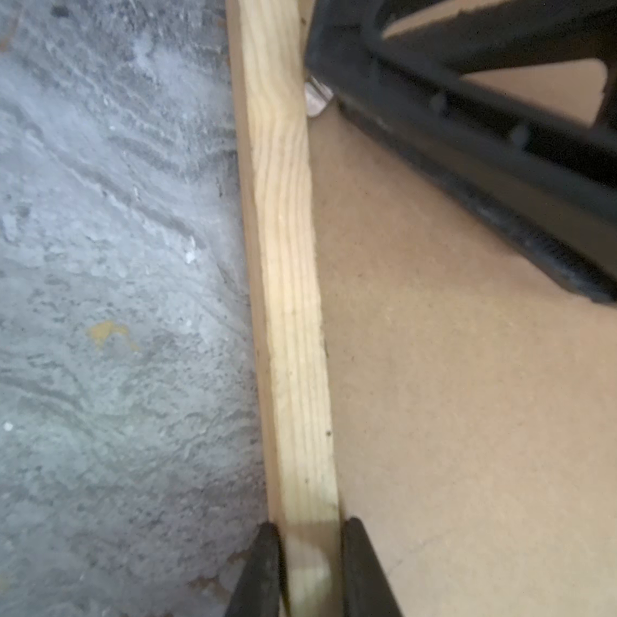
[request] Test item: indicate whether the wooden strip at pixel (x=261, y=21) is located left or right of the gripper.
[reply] Left!
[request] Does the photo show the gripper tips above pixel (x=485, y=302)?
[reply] No.
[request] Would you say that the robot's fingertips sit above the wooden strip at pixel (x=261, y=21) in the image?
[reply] No.
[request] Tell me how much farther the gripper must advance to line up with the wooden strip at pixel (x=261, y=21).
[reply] About 50mm along the axis.
